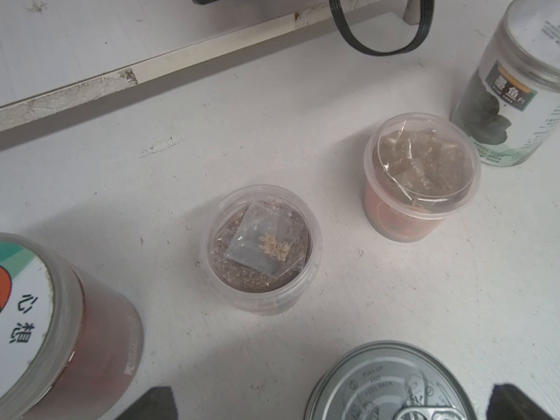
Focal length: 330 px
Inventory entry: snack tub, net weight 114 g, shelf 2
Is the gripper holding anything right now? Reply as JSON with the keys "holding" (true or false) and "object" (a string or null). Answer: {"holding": false, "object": null}
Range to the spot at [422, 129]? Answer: 0.224 m
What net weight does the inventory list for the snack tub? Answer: The inventory lists a net weight of 114 g.
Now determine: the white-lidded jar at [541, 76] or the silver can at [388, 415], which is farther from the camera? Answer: the white-lidded jar
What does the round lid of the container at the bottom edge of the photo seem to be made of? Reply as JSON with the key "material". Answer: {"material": "metal"}
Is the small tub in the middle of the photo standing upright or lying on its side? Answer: It is standing upright.
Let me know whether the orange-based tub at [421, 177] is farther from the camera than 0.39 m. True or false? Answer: false
